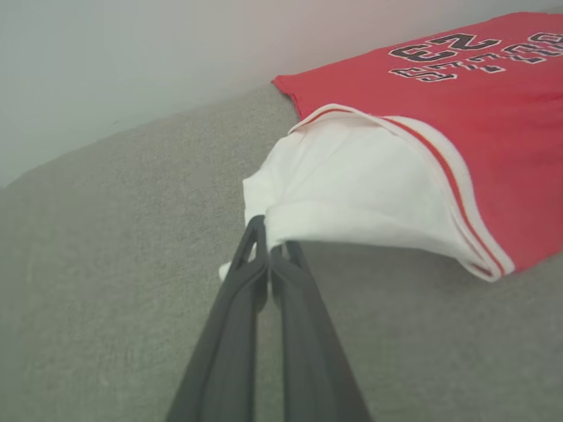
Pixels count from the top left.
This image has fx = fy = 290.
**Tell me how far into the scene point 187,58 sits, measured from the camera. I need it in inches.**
approximately 16.9 in

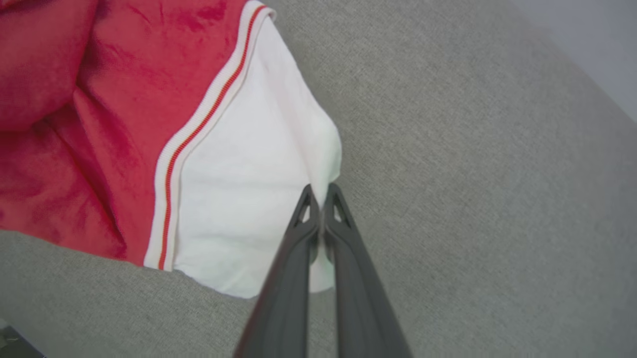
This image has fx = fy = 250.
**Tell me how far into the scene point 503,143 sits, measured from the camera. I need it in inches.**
approximately 7.8 in

